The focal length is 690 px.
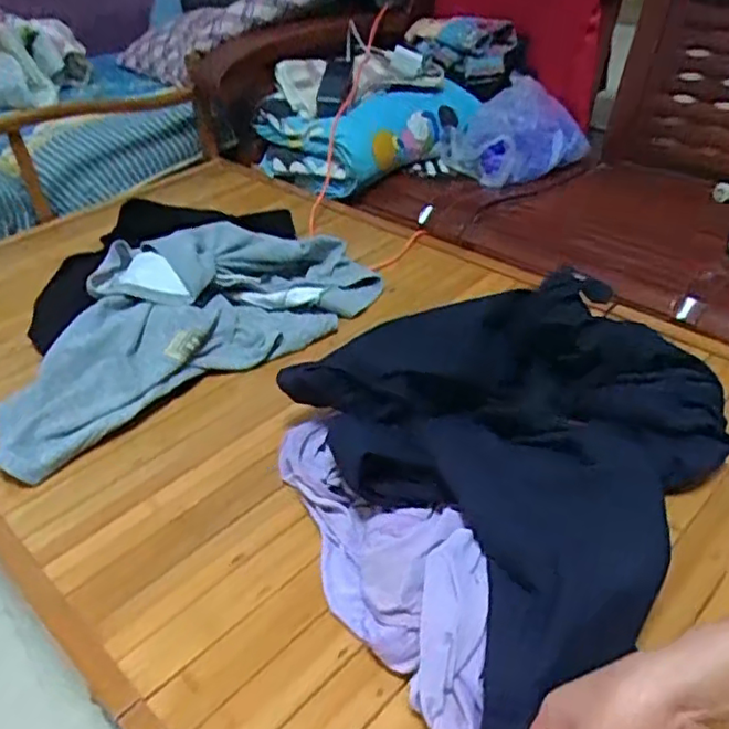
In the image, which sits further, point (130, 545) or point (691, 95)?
point (691, 95)

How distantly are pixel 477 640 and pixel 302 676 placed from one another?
15.5cm

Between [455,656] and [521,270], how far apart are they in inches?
26.14

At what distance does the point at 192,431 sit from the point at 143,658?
0.878ft

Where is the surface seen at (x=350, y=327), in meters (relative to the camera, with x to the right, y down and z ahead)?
(-0.019, -0.051, 0.943)

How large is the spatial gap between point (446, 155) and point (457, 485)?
835 millimetres

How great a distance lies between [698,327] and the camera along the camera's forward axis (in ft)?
3.05

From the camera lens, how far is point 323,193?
1.24 metres

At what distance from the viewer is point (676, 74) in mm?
1272

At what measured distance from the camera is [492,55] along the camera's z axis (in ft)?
4.25

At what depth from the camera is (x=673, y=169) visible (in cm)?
133.7

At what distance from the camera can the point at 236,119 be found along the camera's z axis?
1346 mm

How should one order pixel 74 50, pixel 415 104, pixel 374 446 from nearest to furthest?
pixel 374 446 → pixel 415 104 → pixel 74 50

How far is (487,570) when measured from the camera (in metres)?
0.57

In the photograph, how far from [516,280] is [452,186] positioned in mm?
323

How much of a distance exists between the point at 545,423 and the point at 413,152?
2.472ft

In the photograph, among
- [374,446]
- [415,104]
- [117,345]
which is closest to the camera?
[374,446]

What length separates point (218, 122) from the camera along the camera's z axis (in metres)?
1.36

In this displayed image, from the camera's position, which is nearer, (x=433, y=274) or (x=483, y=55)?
(x=433, y=274)

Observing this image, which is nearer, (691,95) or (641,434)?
(641,434)

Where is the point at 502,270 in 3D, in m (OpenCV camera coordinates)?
(0.209, -0.144, 1.046)

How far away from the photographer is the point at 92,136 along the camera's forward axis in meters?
1.29

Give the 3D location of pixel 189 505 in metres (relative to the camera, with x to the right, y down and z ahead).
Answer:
(-0.184, 0.148, 0.723)
